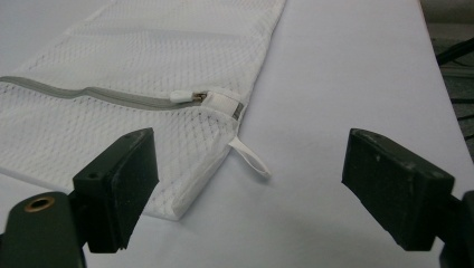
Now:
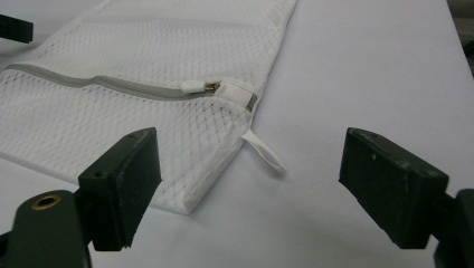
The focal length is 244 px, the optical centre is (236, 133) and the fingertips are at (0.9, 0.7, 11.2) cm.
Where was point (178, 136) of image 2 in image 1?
[167, 145]
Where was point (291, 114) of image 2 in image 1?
[276, 121]
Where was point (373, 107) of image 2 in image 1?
[355, 113]
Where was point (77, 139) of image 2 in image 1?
[68, 149]
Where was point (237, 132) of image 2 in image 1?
[224, 139]
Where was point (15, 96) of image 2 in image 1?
[5, 108]
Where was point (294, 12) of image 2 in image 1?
[279, 23]
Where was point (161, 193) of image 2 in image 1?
[151, 200]
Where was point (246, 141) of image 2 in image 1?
[233, 148]
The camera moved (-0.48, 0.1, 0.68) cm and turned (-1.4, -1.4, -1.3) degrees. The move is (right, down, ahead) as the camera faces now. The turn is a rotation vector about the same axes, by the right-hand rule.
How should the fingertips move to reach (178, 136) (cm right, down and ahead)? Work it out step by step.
Match in image 1: (167, 145)
Lens distortion: small
With the camera's turn undone = (167, 145) rotated by (1.4, 1.4, 1.3) degrees = (173, 137)
Shift in x = 173 − 178 = -5 px, too small to triangulate
Depth ≈ 17.4 cm
Right of the camera = (x − centre x) × depth / focal length = (178 − 236) × 17.4 / 244 = -4.1 cm
Down from the camera = (y − centre y) × depth / focal length = (136 − 133) × 17.4 / 244 = 0.2 cm
Offset = (right, down, depth) − fingertips = (-4.1, 0.2, 17.4) − (0.9, 0.7, 11.2) = (-5.0, -0.5, 6.2) cm
Between the fingers? no
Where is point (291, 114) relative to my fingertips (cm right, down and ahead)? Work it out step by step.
Match in image 1: (276, 121)
Lens distortion: small
With the camera's turn undone = (276, 121) rotated by (1.4, 1.4, 1.3) degrees = (283, 116)
Shift in x = 283 − 291 = -8 px, too small to triangulate
Depth ≈ 17.0 cm
Right of the camera = (x − centre x) × depth / focal length = (291 − 236) × 17.0 / 244 = 3.8 cm
Down from the camera = (y − centre y) × depth / focal length = (114 − 133) × 17.0 / 244 = -1.3 cm
Offset = (right, down, depth) − fingertips = (3.8, -1.3, 17.0) − (0.9, 0.7, 11.2) = (2.9, -2.0, 5.8) cm
Between the fingers? no
